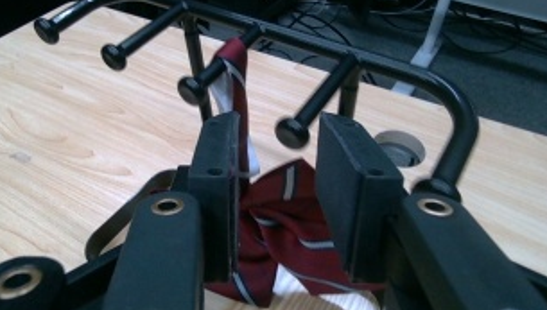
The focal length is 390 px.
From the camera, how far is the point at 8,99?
429 mm

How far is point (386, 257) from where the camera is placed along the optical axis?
0.080 meters

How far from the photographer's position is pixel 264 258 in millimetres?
259

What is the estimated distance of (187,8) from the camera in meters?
0.185

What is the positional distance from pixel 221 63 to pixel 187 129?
0.826 feet

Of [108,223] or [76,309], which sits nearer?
[76,309]

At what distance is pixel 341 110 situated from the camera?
0.578ft

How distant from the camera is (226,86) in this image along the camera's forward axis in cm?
16.5

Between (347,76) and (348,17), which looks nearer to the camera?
(347,76)

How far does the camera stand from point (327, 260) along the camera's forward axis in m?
0.233

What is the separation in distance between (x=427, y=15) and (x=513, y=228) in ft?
5.284

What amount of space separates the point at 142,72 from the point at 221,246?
430mm

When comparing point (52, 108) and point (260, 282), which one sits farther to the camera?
point (52, 108)

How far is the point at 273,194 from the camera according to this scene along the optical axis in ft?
0.651

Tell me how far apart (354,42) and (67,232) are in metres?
1.536

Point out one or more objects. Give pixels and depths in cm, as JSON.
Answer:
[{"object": "red striped necktie", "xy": [289, 217], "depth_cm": 22.0}]

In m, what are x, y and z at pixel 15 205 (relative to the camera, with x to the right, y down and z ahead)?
(-0.229, 0.045, 0.331)

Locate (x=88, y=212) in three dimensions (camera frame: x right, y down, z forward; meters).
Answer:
(-0.159, 0.049, 0.328)
